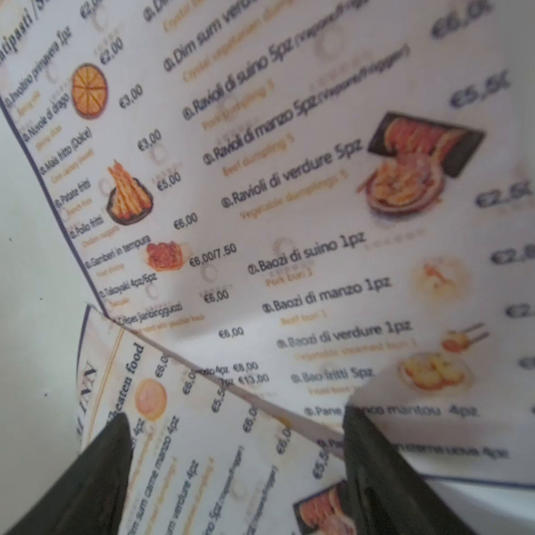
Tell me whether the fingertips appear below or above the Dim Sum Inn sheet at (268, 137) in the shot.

below

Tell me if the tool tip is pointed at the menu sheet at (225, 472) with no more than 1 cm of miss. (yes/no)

no

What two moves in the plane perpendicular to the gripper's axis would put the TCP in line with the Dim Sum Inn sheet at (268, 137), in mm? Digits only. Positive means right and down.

[6, -78]

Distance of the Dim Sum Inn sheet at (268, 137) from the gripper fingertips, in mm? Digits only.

80

